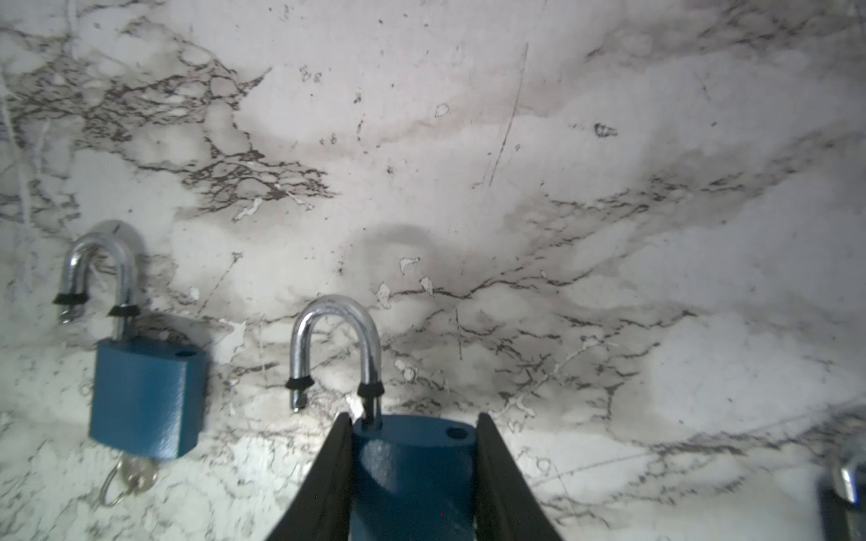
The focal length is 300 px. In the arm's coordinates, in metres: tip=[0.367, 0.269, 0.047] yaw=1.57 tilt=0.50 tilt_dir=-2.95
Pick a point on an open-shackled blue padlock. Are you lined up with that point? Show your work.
Open-shackled blue padlock: at (413, 474)
Spot straight below the gripper: (417, 432)
Gap right in the picture ~ 0.001 m
Gap up in the picture ~ -0.002 m
Picture right, in the arm's axes = (cos(yaw), sin(yaw)) = (cos(1.57), sin(1.57)) = (0.001, 1.000)
Picture up, in the arm's axes = (-sin(yaw), cos(yaw)) = (-1.000, 0.001)
Move = gap right * picture right + gap up * picture up = 0.001 * (0.001, 1.000) + (-0.002) * (-1.000, 0.001) = (0.002, 0.001) m
Goal = tip + move = (0.367, 0.269) + (0.002, 0.001) = (0.369, 0.270) m
Distance to move = sqrt(0.002**2 + 0.001**2) = 0.002 m
Lined up (within 0.02 m)? 0.002 < 0.02, so yes
